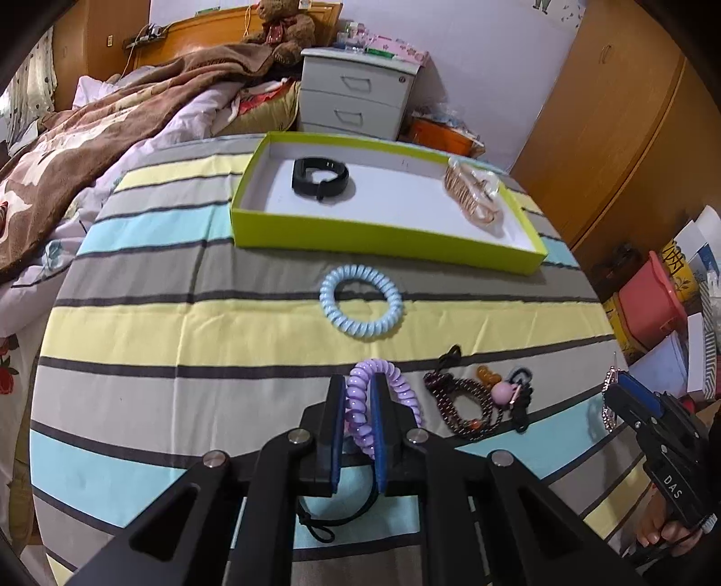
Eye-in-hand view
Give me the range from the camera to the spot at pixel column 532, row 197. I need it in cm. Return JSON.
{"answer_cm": 91}
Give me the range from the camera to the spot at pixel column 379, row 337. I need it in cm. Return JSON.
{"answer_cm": 17}
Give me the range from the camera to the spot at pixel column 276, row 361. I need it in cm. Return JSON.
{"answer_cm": 15}
